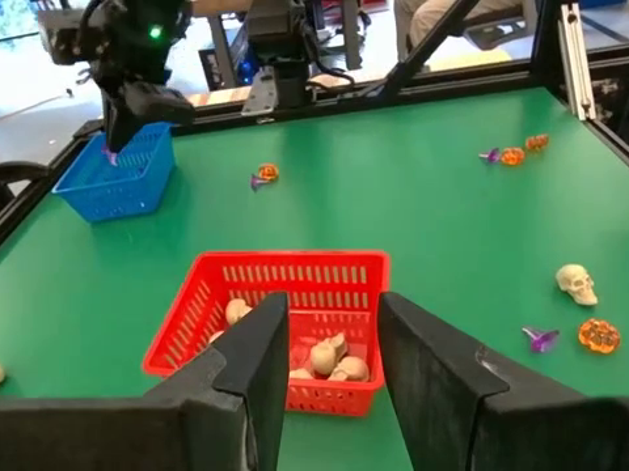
Would an arrow drawn from the gripper pointing toward the orange pumpkin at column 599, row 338 aim to the left or right? Answer: Right.
Would telling the robot to swing its gripper leftward in the camera frame send it toward it or away from it, with respect to the orange pumpkin? Answer: Away from it.
